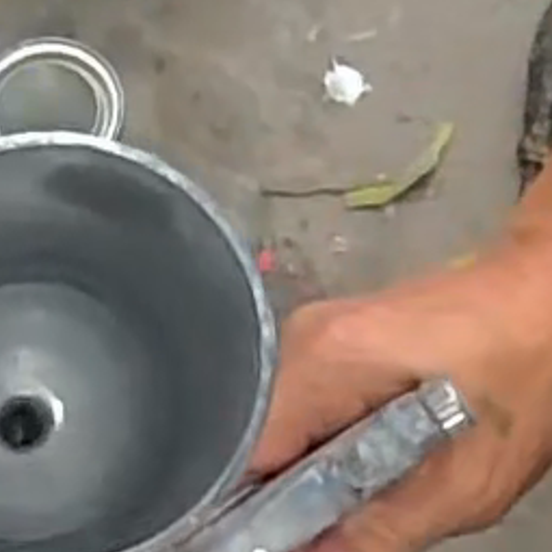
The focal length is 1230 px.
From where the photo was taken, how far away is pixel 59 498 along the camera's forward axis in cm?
30.6

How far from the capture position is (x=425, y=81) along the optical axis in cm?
73.9

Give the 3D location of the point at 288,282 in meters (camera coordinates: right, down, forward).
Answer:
(0.007, 0.003, 0.706)

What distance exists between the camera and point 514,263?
1.233 ft

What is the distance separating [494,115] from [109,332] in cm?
47.2

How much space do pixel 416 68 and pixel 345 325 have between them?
0.419 meters

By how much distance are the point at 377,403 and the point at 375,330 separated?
0.020 meters

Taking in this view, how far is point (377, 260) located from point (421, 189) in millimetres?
49

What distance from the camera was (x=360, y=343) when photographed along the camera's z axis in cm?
34.9

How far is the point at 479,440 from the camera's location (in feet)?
1.146

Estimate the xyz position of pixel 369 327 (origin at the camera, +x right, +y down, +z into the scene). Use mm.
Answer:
(26, 14, 351)

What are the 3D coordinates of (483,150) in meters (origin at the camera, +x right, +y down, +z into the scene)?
(0.122, -0.074, 0.731)

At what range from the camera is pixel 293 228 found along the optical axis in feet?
2.341

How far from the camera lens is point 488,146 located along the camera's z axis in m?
0.731

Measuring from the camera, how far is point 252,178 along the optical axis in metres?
0.718

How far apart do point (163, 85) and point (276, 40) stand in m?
0.076

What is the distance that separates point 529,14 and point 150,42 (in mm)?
234

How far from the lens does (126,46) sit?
2.416 ft
